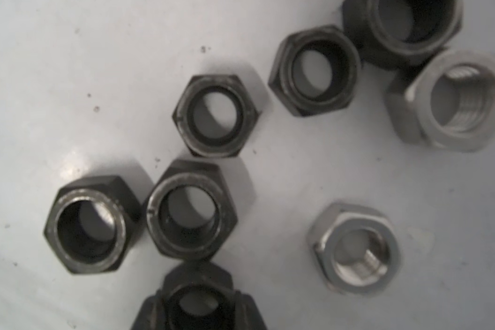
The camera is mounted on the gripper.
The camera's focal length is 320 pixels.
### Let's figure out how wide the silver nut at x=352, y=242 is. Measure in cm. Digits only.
2

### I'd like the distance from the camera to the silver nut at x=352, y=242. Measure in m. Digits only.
0.09

